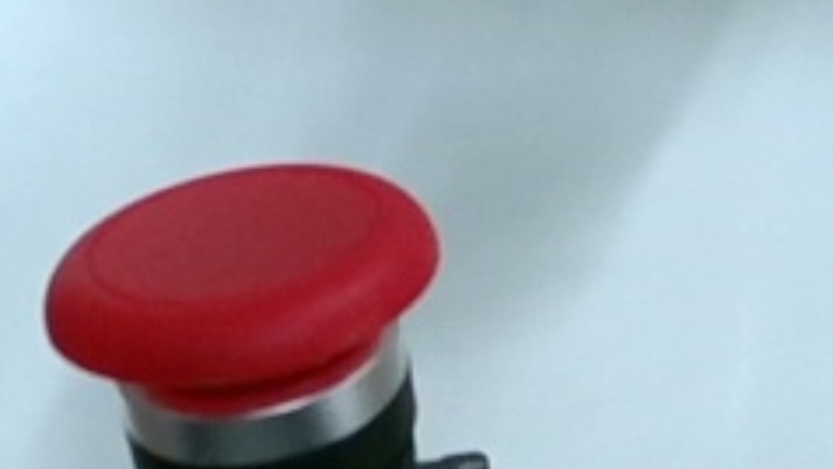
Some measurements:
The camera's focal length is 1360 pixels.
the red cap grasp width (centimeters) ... 3.9
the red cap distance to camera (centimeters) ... 12.9
